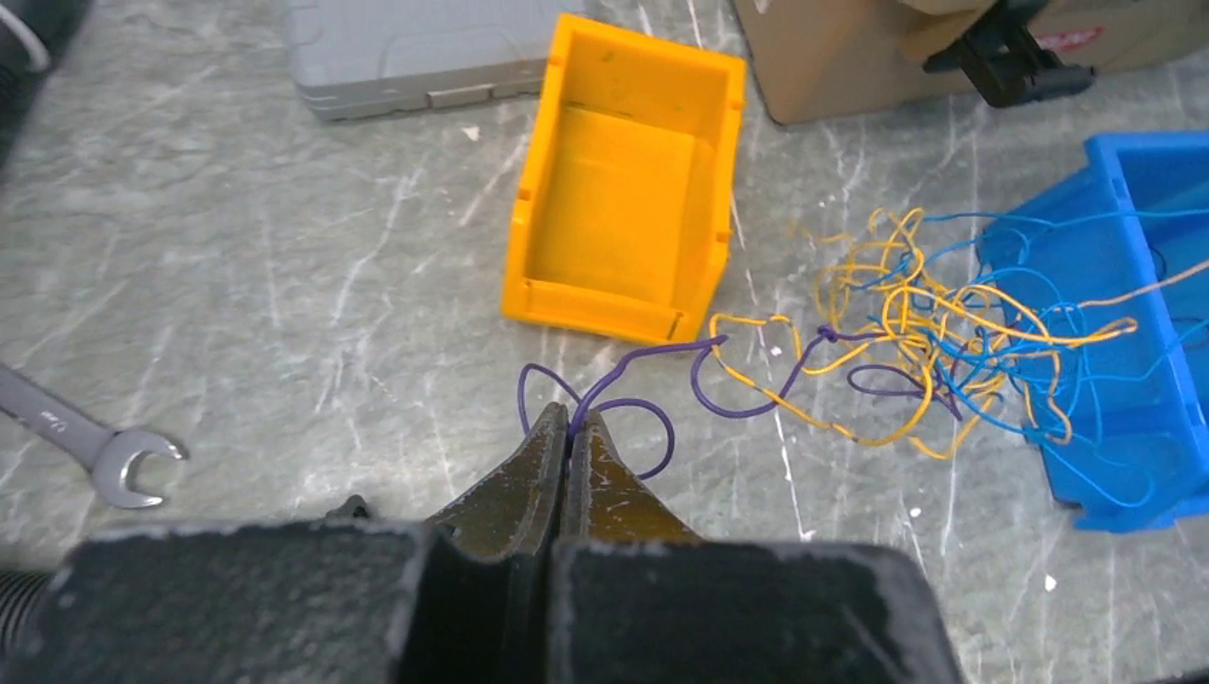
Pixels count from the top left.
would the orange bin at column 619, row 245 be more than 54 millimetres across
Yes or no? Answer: yes
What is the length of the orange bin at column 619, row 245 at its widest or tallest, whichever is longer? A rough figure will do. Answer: approximately 183 millimetres
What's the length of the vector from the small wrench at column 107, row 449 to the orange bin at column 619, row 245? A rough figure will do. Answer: approximately 325 millimetres
